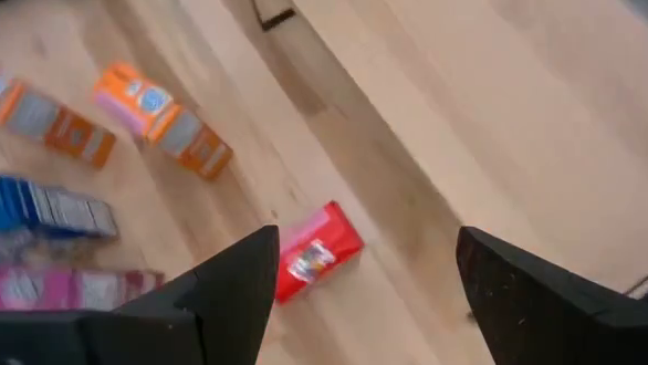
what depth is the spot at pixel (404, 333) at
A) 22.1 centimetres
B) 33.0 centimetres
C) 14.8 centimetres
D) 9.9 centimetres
B
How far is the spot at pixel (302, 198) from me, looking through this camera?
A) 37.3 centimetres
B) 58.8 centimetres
A
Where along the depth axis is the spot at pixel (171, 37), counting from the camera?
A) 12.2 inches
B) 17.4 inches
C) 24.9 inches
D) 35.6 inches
B
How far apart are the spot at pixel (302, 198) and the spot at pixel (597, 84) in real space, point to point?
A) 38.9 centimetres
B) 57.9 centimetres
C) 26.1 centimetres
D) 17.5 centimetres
C
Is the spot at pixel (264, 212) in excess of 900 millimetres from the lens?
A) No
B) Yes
A
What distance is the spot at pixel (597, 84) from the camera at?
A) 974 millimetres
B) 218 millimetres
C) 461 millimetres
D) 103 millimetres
B
